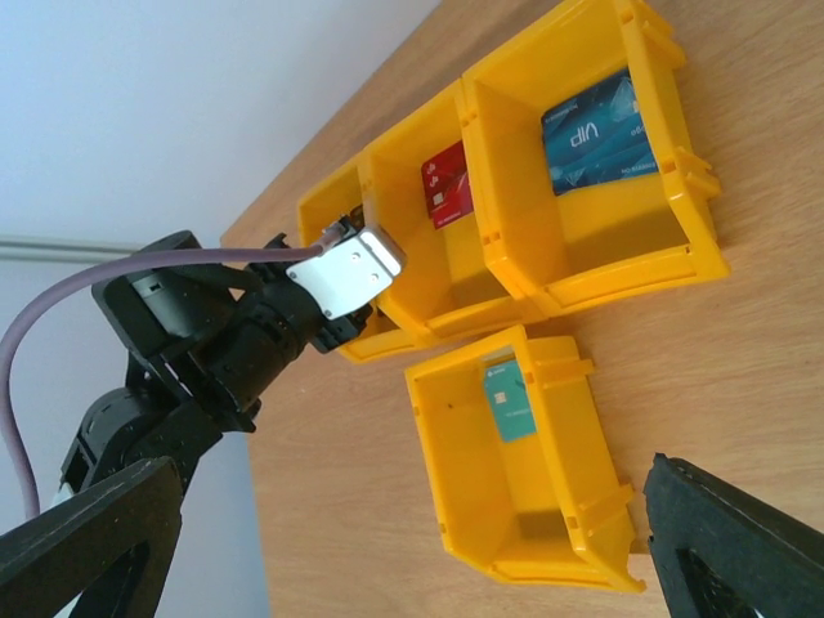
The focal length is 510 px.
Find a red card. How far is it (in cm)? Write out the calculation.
Position in the image: (444, 187)
Opposite edges: (441, 152), (452, 222)
Size in pixels = sqrt((452 - 441)^2 + (222 - 152)^2) = 71 px
True size: about 6.5 cm
Distance from the camera = focal length * true size / size in pixels = 510 * 6.5 / 71 = 46.7 cm
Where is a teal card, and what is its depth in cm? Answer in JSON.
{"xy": [511, 399], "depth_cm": 41.8}
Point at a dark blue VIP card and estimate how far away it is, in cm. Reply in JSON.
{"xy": [595, 135], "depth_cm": 35.9}
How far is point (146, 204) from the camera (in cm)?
72.9
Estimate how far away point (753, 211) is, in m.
0.295
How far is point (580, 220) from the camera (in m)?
0.375
